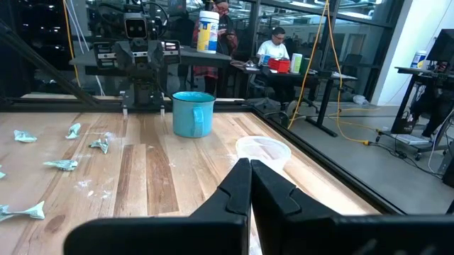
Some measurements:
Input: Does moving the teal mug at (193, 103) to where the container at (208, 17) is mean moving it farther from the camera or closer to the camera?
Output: farther
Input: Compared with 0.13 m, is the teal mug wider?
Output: nope
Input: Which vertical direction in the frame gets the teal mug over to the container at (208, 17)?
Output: up
